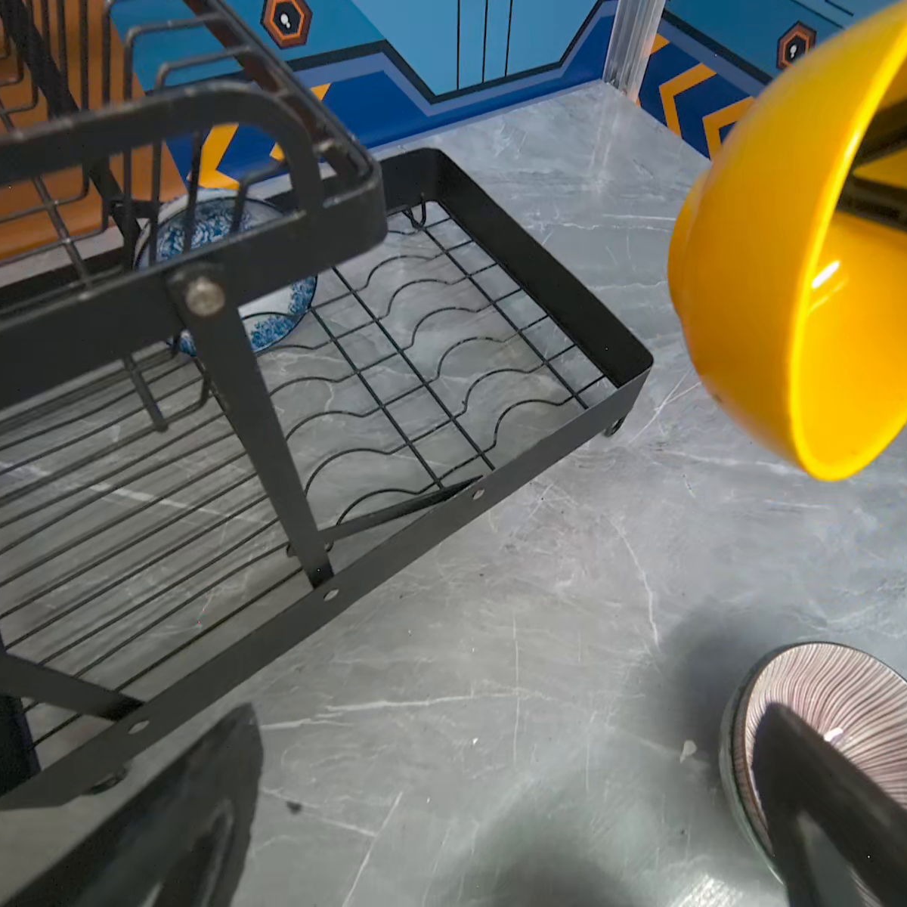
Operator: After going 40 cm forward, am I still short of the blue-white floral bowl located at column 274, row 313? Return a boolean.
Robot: False
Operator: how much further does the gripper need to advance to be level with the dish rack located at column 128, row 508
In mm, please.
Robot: Approximately 224 mm
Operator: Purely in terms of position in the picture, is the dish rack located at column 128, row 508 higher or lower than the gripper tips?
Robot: Higher
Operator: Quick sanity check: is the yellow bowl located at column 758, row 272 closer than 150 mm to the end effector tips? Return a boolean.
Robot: True
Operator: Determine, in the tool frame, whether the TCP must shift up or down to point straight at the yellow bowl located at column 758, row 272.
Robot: Up
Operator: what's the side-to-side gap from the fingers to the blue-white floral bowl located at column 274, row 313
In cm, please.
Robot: 17.7 cm to the left
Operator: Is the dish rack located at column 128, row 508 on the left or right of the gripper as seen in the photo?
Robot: Left
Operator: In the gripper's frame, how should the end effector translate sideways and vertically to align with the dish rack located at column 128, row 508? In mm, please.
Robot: 248 mm to the left / 98 mm down
